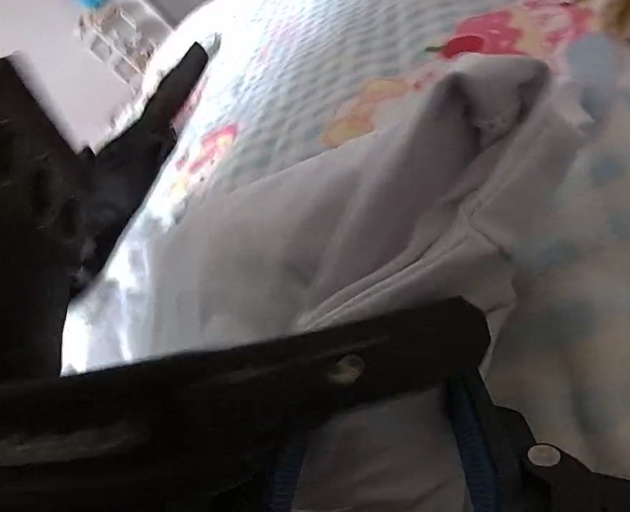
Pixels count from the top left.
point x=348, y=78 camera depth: 0.359 m.
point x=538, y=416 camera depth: 0.114 m.
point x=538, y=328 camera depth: 0.129 m.
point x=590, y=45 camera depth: 0.184 m.
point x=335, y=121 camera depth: 0.324 m.
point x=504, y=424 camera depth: 0.085 m.
